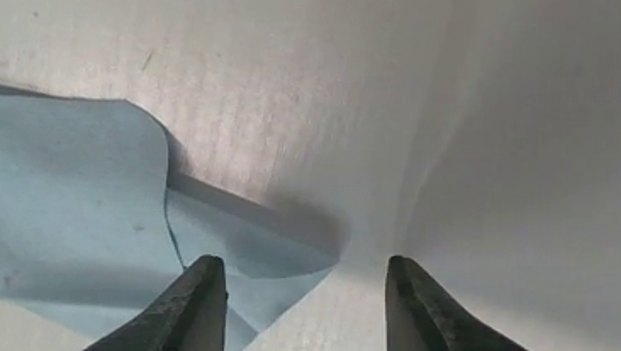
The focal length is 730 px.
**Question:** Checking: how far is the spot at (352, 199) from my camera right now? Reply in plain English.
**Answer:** The depth is 15.3 cm.

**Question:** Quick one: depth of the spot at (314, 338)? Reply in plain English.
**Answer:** The spot at (314, 338) sits about 16.9 cm away.

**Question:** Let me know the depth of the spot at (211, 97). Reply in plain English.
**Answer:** The depth is 15.3 cm.

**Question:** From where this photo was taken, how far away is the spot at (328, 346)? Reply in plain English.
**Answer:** Estimated at 16.9 cm.

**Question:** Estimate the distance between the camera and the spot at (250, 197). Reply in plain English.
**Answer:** Depth: 16.0 cm.

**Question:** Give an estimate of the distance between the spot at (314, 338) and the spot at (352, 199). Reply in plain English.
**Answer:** That's roughly 3.7 cm.

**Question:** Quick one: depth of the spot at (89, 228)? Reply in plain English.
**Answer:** 17.5 cm from the camera.

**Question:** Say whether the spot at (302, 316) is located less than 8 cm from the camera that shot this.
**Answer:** no

